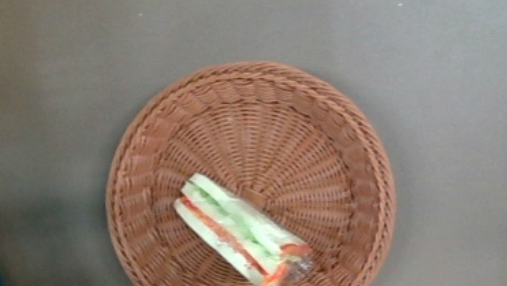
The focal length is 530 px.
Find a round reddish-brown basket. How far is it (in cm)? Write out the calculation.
Pixel: (286, 125)
Edge pixels: (122, 267), (379, 139)
Size in the image = √((379 - 122)² + (267 - 139)²) = 287 px
Actual size ≈ 29.5 cm
Depth = focal length · actual size / size in the image = 530 · 29.5 / 287 = 54.5 cm
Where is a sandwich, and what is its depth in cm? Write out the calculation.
Pixel: (241, 233)
Edge pixels: (225, 259), (257, 211)
Size in the image = √((257 - 225)² + (259 - 211)²) = 58 px
Actual size ≈ 5.6 cm
Depth = focal length · actual size / size in the image = 530 · 5.6 / 58 = 51.2 cm
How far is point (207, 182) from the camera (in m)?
0.54
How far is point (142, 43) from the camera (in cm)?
55.4
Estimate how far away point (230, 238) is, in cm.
51.3
